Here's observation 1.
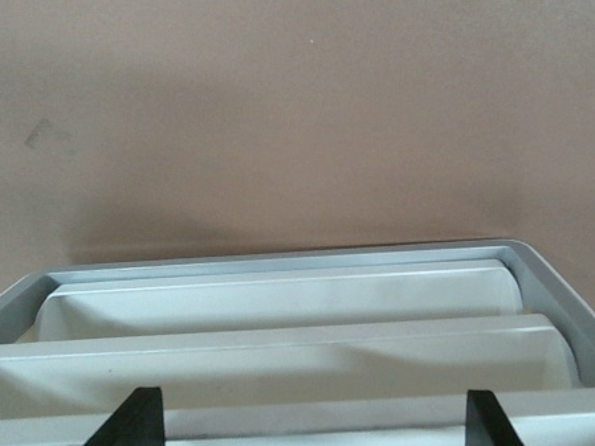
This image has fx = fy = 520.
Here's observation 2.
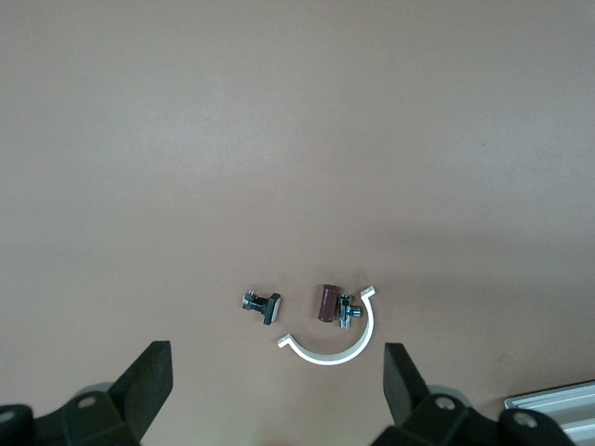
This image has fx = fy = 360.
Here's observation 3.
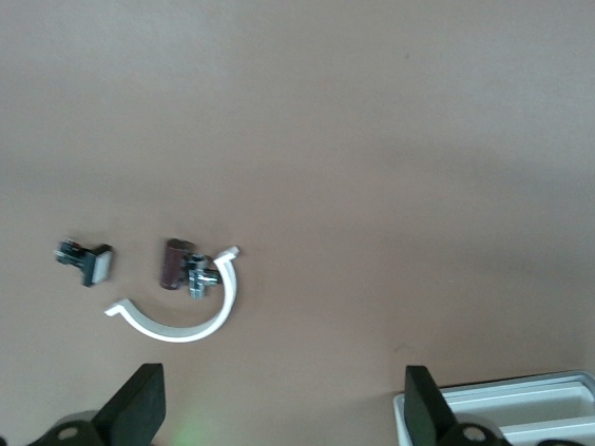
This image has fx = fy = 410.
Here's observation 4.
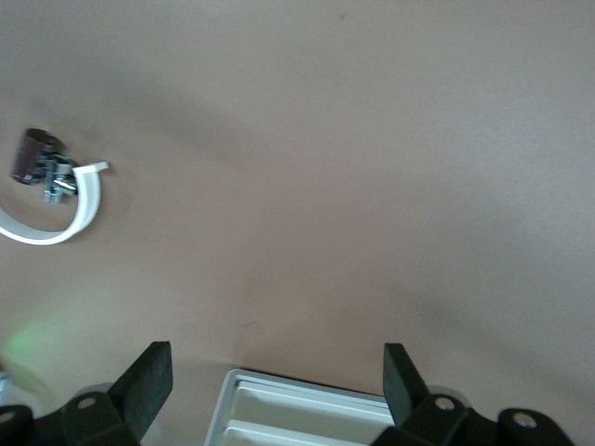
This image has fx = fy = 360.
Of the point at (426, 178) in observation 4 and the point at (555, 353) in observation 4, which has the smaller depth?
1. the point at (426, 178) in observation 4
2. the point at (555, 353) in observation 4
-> 1
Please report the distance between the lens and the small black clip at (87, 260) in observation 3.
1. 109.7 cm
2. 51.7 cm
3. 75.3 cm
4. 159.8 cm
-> 2
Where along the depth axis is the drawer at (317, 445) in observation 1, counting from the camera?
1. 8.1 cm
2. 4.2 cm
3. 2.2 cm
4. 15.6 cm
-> 4
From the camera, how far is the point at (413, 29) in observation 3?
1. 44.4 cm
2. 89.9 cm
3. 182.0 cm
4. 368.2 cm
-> 1
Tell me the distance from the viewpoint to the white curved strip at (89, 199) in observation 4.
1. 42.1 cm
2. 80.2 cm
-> 1
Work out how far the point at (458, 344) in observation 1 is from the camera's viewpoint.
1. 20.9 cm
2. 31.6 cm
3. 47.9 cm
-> 1
